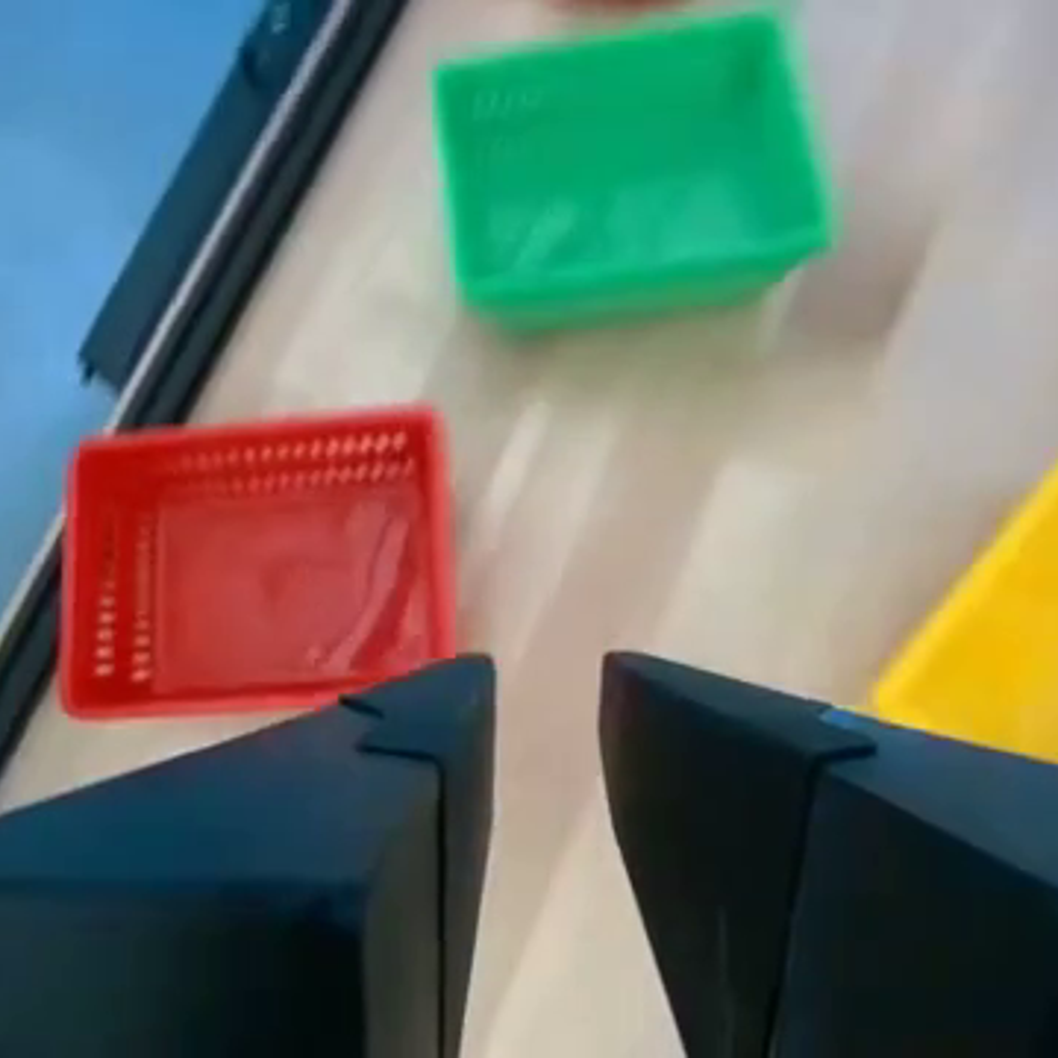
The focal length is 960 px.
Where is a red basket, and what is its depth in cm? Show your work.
Pixel: (257, 533)
Opposite edges: (242, 427), (264, 705)
Size in the image = √((264 - 242)² + (705 - 427)²) = 279 px
Actual size ≈ 11.9 cm
Depth = focal length · actual size / size in the image = 960 · 11.9 / 279 = 40.9 cm
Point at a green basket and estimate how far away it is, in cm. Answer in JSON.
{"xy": [636, 186], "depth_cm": 46.0}
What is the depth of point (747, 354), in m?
0.442
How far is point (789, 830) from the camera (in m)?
0.068
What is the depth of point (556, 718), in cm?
40.7
